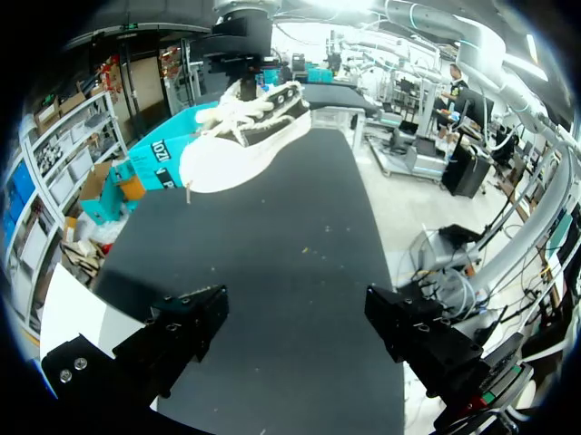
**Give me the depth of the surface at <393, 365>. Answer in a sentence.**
Seen from the camera, the surface at <393, 365> lies at a depth of 0.201 meters.

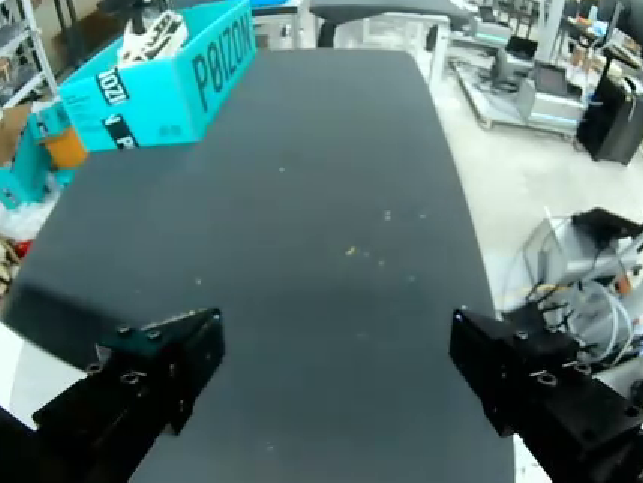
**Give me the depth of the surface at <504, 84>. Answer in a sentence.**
Seen from the camera, the surface at <504, 84> lies at a depth of 1.815 meters.

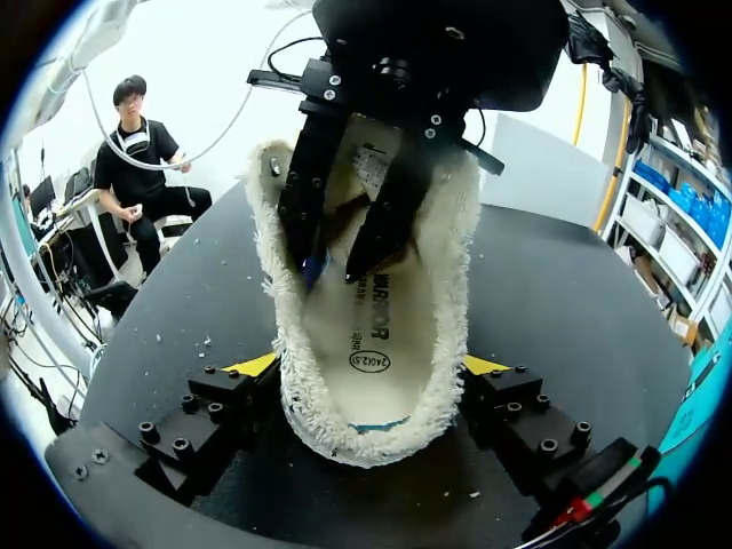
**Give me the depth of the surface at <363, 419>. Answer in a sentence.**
Seen from the camera, the surface at <363, 419> lies at a depth of 0.080 meters.

